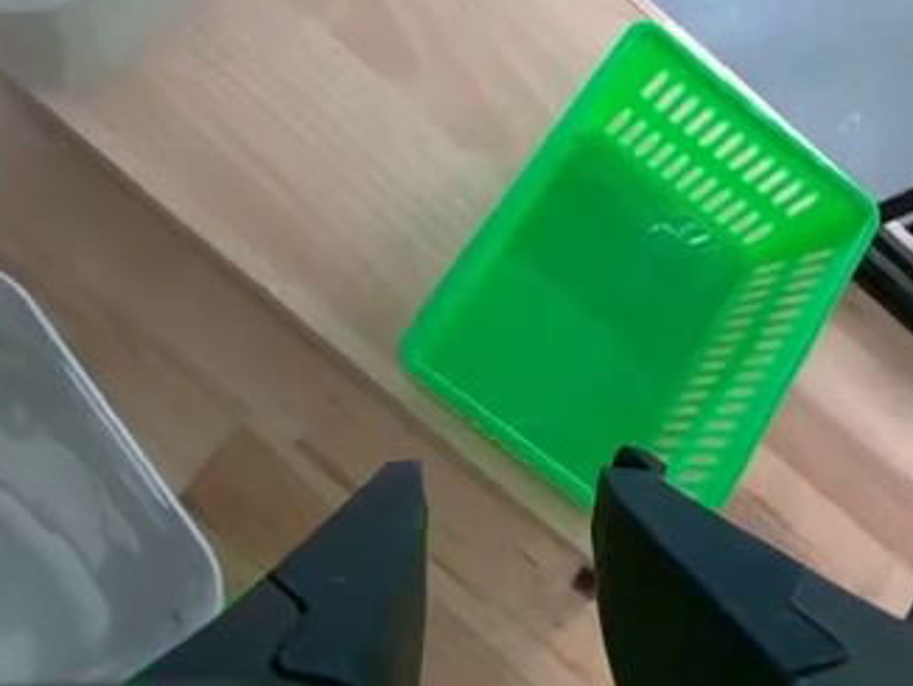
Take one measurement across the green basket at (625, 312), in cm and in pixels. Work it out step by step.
Physical span: about 11.5 cm
Edge pixels: (515, 186), (785, 385)
Span in pixels = sqrt((785 - 515)^2 + (385 - 186)^2) = 335 px
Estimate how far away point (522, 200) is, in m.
0.320
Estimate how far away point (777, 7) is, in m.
1.599
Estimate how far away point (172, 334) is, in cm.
36.5
